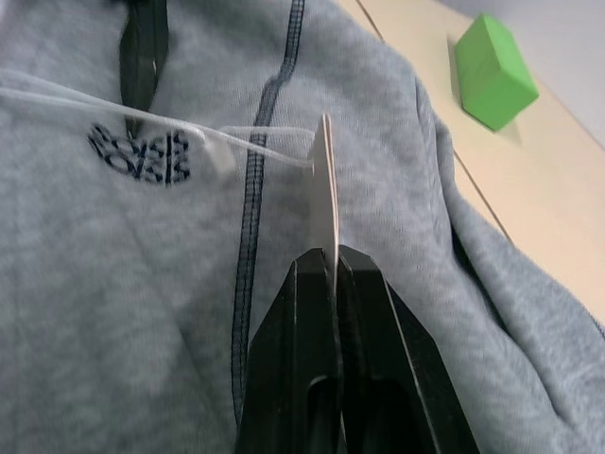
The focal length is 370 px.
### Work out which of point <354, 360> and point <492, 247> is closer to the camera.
Point <354, 360>

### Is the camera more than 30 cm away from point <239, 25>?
No

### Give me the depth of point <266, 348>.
Roughly 6.5 cm

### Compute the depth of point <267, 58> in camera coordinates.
Roughly 17.0 cm

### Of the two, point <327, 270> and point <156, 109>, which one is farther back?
Point <156, 109>

